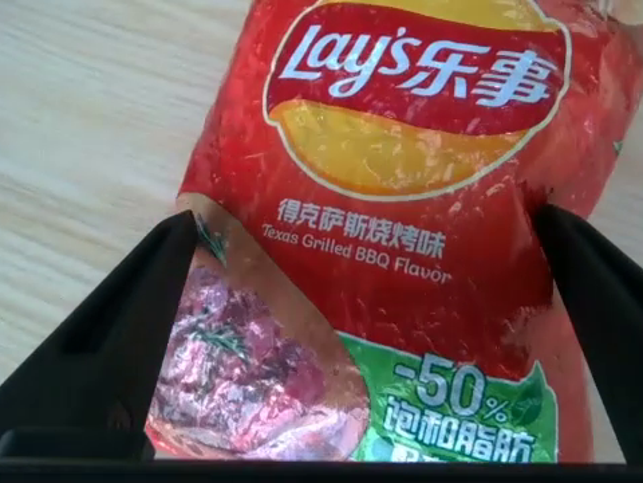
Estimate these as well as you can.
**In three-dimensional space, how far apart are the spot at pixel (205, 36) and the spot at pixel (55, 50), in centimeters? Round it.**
~8 cm

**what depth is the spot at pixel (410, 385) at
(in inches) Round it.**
~5 in

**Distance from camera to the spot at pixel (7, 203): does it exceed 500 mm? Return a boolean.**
false

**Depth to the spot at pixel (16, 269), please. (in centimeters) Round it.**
~19 cm

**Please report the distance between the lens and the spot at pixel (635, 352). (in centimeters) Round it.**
~8 cm

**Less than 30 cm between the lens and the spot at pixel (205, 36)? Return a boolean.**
true

